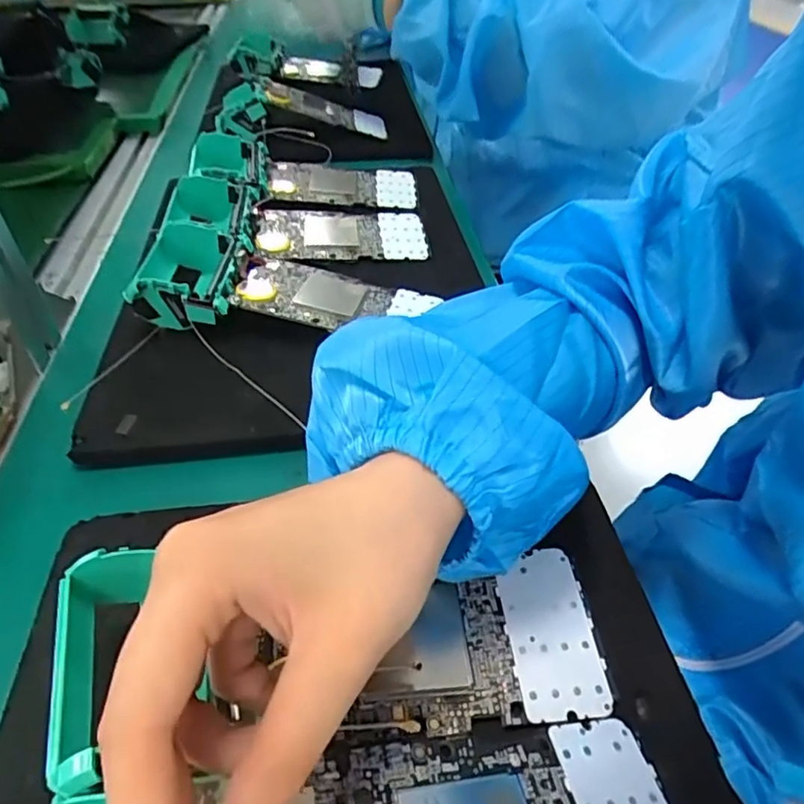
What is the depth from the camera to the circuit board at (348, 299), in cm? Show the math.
Edge pixels: (247, 272), (422, 313)
Physical size across the view ≈ 11.6 cm
Apparent size = √((422 - 247)² + (313 - 272)²) = 180 px
Focal length ≈ 580 px
Depth = focal length · physical size / apparent size = 580 · 11.6 / 180 = 37.4 cm
